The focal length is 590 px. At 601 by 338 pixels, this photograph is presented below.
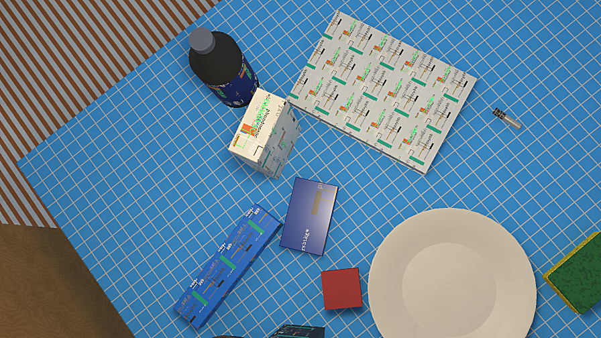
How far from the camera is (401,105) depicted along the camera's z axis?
0.861 m

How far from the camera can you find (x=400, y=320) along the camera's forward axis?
32.90 inches

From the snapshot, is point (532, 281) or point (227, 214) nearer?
point (532, 281)

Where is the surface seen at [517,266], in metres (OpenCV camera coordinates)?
(0.301, 0.135, 0.820)

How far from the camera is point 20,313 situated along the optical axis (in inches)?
38.07

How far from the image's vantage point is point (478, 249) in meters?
0.841

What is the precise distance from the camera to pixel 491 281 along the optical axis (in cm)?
83.5

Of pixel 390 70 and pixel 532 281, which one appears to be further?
pixel 390 70

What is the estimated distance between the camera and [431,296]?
0.841m

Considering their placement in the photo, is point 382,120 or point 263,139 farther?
point 382,120

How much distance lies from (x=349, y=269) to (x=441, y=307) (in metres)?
0.147

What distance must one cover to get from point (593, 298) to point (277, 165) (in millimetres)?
463

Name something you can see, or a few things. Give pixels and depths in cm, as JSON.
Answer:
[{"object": "battery", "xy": [507, 119], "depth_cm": 85.8}, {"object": "plate", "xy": [451, 279], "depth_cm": 84.1}, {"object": "box", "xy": [266, 134], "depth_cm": 72.5}, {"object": "bottle", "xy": [222, 67], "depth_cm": 76.0}]

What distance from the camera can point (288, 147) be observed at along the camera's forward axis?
33.89 inches

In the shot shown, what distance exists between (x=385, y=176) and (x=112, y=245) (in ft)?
1.409

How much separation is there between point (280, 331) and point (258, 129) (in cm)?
27.0

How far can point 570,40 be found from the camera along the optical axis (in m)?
0.875

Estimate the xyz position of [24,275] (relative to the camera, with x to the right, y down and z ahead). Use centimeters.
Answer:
(-49.5, 19.0, 105.9)
